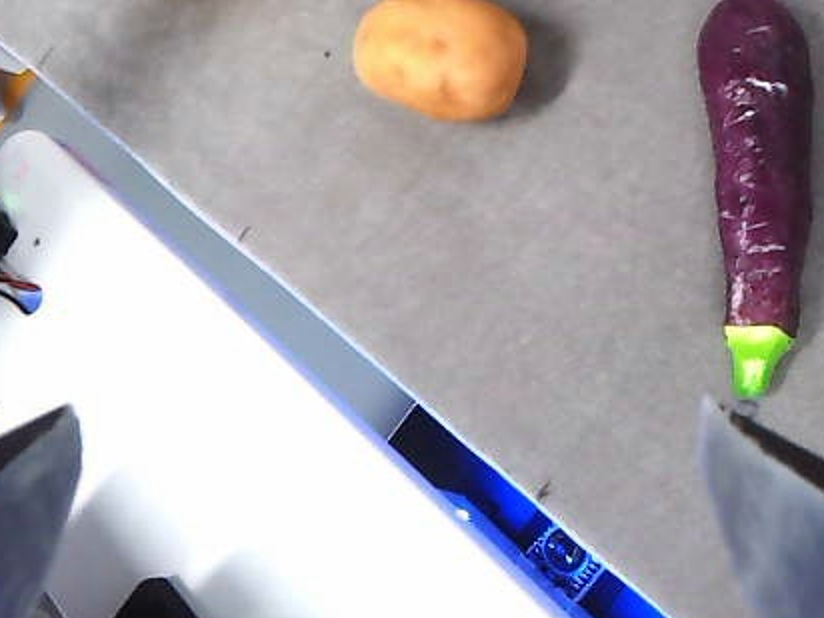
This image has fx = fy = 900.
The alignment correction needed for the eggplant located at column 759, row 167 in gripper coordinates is 14.2 cm to the right and 2.6 cm down.
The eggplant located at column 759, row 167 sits 27.5 cm from the gripper's fingertips.
